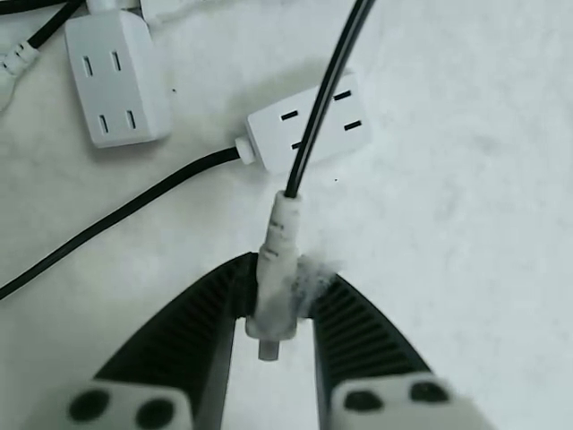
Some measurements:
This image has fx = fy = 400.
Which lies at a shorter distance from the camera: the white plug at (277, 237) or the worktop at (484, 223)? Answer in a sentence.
When the white plug at (277, 237) and the worktop at (484, 223) are compared by distance to the camera, the closer is the white plug.
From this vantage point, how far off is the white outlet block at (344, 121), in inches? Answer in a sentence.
The estimated depth of the white outlet block at (344, 121) from the camera is 6.1 inches.
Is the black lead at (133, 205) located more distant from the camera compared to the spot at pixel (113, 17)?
Yes.
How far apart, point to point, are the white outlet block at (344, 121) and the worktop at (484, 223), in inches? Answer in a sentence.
From the white outlet block at (344, 121) to the worktop at (484, 223) it is 3.2 inches.
